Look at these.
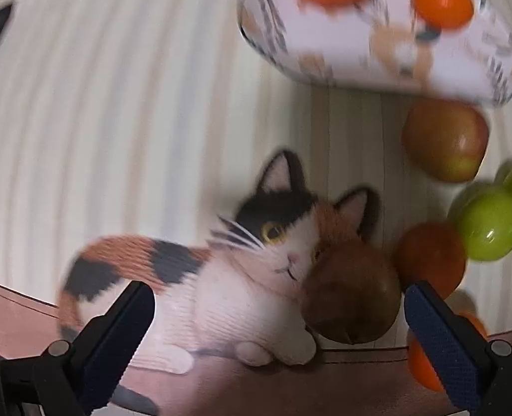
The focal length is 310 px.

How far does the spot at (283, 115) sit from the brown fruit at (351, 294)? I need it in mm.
Roughly 142 millimeters.
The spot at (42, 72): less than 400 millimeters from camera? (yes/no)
Yes
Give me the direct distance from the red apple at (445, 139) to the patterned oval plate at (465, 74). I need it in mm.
Straight line: 115 millimeters.
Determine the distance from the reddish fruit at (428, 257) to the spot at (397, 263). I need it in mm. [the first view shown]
About 21 millimeters, straight-line.
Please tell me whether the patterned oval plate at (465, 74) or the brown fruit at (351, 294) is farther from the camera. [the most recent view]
the patterned oval plate
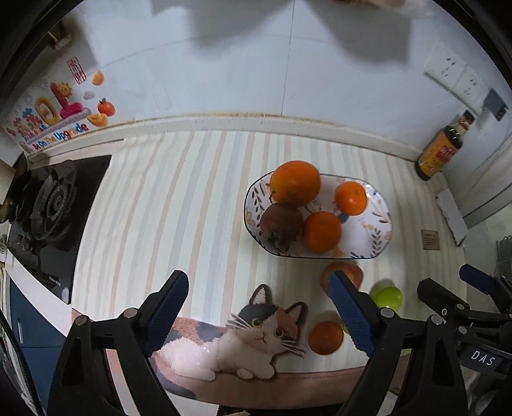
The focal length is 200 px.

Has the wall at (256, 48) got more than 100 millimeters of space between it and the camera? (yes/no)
Yes
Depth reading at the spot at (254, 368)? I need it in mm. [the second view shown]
The camera is 243 millimeters from the spot at (254, 368).
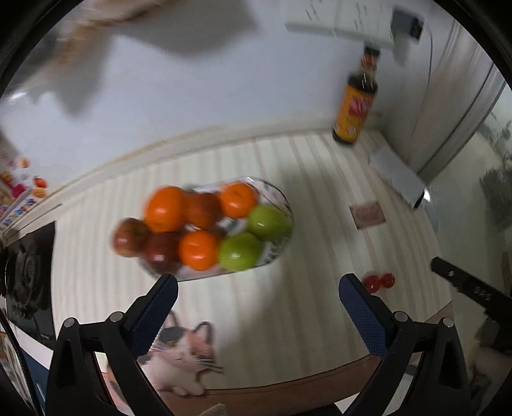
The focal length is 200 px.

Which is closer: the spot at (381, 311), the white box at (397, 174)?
The spot at (381, 311) is nearer the lens.
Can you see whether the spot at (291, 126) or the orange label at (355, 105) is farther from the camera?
The spot at (291, 126) is the farther one.
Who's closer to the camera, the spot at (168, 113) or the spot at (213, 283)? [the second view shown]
That would be the spot at (213, 283).
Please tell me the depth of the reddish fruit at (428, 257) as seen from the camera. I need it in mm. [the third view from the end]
Roughly 164 millimeters.
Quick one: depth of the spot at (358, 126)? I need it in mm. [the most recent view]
The camera is 341 millimeters from the spot at (358, 126).
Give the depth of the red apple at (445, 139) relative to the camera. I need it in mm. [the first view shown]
It's about 164 millimeters away.
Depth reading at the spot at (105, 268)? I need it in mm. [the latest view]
310 millimeters or so.
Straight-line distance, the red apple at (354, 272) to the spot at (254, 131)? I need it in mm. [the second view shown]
Best guess: 352 millimeters.
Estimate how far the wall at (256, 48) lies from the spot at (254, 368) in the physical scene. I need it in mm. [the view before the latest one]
I'd say 522 millimeters.
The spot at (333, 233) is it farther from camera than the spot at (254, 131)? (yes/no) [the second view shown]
No
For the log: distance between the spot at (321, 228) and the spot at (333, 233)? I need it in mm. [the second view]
About 21 millimeters.
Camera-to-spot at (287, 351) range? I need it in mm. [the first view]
Roughly 211 millimeters.
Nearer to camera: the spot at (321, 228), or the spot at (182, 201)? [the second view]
Should be the spot at (321, 228).
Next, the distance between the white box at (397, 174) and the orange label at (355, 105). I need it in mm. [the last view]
That's roughly 180 millimeters.
